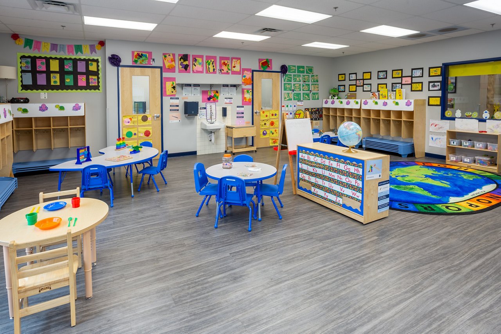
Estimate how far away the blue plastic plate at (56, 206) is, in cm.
300.0
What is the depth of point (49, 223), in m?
2.57
